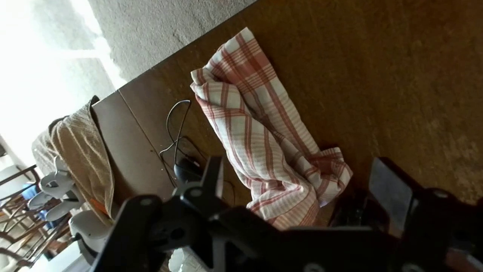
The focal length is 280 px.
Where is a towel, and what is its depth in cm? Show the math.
Pixel: (296, 176)
Endpoints: (207, 64), (317, 210)
Apparent span = sqrt((317 - 207)^2 + (210 - 64)^2) = 183 px
Physical span: about 26.4 cm
Distance from the camera = focal length * physical span / apparent span = 280 * 26.4 / 183 = 40.4 cm
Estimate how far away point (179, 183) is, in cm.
64.6
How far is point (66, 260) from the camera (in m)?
2.355
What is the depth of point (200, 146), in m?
0.544
